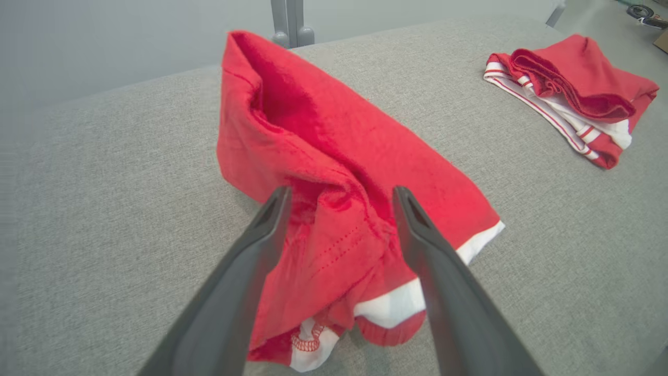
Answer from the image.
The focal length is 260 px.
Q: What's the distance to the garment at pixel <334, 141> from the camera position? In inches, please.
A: Around 4.7 inches.
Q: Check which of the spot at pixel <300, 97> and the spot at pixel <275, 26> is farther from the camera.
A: The spot at pixel <275, 26>.
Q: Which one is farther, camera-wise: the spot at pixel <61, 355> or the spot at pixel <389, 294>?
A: The spot at pixel <61, 355>.
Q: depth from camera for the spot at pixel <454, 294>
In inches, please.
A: Around 2.4 inches.
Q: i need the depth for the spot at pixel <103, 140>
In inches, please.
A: Around 9.4 inches.
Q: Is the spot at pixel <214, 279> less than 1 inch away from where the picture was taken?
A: No.
